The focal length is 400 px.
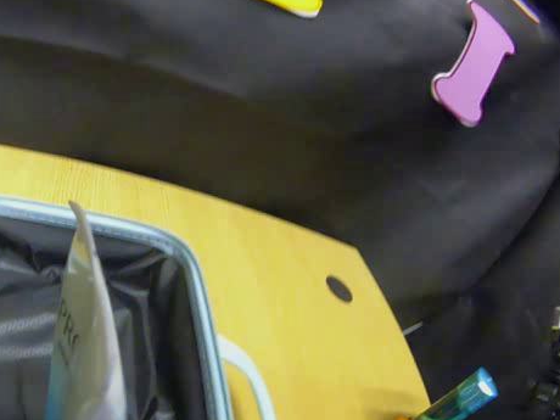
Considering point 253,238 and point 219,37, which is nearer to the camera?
point 219,37

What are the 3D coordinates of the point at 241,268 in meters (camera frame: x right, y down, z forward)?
(-0.048, 0.083, 0.480)

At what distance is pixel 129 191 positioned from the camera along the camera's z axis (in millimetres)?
483

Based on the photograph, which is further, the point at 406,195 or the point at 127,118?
the point at 406,195

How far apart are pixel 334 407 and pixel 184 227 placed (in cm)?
30.6

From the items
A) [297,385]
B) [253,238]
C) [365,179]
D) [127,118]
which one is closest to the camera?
[297,385]

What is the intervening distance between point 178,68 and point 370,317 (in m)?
0.474

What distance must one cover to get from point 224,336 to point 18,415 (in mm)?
224

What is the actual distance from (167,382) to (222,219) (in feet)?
1.076

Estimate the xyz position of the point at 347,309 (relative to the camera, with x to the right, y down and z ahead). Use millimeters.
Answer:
(108, 155, 558)

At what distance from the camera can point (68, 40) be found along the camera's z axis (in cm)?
36.5

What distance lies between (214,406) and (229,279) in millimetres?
238

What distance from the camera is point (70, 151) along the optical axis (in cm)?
45.7

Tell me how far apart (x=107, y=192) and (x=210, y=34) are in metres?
0.268

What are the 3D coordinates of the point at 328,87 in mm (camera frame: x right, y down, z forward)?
(86, -194, 526)

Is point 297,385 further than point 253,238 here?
No

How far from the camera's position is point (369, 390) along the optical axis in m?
0.445

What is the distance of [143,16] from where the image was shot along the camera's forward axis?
1.258 ft

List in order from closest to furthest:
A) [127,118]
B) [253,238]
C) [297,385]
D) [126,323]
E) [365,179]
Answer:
[126,323] < [297,385] < [127,118] < [253,238] < [365,179]

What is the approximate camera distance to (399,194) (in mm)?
695

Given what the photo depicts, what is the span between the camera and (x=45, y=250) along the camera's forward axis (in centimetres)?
27.4

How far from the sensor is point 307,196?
2.133 ft

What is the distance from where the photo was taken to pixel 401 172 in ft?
2.183
